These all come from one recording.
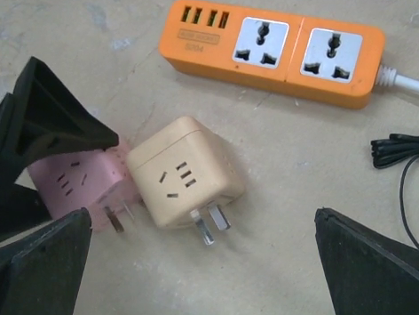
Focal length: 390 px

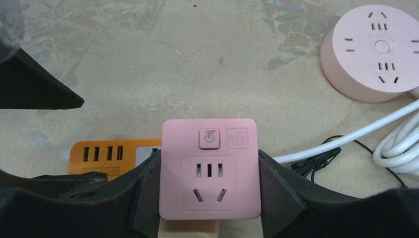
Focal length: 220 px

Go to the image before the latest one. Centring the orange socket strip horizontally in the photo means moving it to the left.
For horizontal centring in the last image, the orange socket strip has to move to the right.
